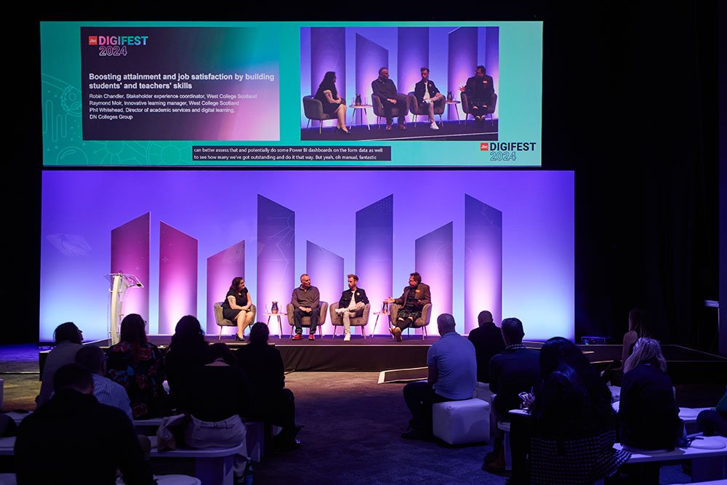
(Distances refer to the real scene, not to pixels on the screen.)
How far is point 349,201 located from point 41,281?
4191mm

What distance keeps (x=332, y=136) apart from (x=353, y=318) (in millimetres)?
2263

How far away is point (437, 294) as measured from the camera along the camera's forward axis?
9.92 m

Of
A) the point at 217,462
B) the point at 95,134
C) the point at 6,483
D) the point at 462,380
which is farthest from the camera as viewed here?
the point at 95,134

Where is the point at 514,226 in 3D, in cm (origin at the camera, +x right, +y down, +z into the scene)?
(201, -21, 996)

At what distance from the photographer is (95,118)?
360 inches

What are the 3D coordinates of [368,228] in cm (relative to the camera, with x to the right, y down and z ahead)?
(6, -18, 1000)

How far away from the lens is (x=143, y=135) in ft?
30.2

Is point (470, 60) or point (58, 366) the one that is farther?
point (470, 60)

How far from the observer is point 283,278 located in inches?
391

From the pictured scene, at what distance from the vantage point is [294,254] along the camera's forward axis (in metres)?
9.96

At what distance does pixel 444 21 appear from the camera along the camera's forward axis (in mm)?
9312

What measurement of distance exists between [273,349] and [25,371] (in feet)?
15.7

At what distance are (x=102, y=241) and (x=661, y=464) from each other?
313 inches

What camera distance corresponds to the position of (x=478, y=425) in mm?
5129

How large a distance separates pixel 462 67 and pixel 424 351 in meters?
3.58

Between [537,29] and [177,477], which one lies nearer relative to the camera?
[177,477]

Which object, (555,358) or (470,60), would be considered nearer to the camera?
(555,358)

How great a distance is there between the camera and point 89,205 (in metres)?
9.94

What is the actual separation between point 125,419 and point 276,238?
301 inches

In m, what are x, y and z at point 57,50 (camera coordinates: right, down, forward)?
(-3.74, -2.35, 9.15)

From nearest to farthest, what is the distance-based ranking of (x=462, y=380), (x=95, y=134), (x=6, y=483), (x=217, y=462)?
1. (x=6, y=483)
2. (x=217, y=462)
3. (x=462, y=380)
4. (x=95, y=134)

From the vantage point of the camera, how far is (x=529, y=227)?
996cm
